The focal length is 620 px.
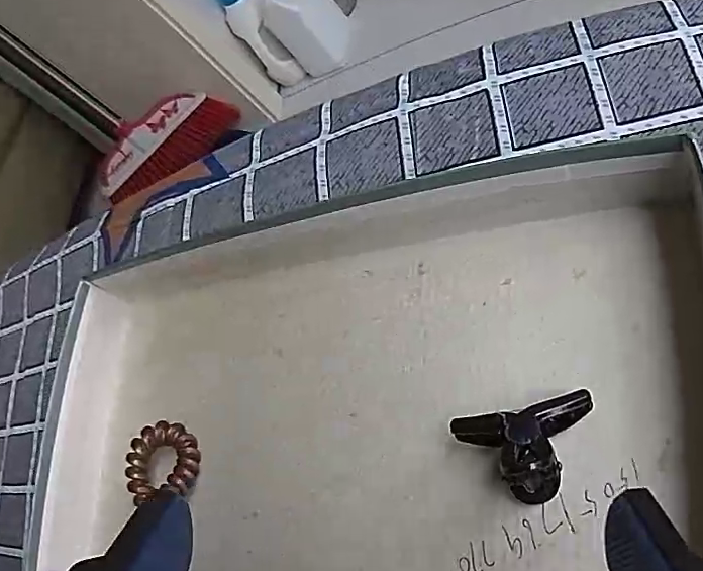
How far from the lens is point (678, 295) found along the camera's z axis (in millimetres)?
180

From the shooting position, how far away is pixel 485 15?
3.585ft

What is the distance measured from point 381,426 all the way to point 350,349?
35 millimetres

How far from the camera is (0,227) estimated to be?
1081 millimetres

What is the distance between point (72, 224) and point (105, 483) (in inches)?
46.09

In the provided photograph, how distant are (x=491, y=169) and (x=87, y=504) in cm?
24.7

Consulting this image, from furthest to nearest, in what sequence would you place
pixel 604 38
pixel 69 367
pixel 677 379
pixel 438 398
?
pixel 69 367
pixel 604 38
pixel 438 398
pixel 677 379

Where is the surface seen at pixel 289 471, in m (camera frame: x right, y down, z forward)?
(-0.024, 0.070, 0.230)

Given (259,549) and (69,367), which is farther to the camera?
(69,367)

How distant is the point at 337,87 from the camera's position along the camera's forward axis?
1.22 meters

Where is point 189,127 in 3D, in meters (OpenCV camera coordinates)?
(-0.318, -0.310, 1.164)

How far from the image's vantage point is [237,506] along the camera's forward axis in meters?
0.23

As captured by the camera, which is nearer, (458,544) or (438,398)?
(458,544)

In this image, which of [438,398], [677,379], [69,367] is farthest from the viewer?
[69,367]

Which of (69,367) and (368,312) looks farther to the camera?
(69,367)

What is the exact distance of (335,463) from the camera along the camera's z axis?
8.69 inches

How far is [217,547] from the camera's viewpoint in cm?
23.3

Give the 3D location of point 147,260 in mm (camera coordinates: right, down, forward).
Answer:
(-97, -13, 286)

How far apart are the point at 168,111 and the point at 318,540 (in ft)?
3.55

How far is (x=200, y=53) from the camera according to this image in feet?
3.59

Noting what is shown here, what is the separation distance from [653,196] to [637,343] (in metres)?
0.05

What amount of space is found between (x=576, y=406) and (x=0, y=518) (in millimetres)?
354

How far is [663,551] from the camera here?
0.265 feet
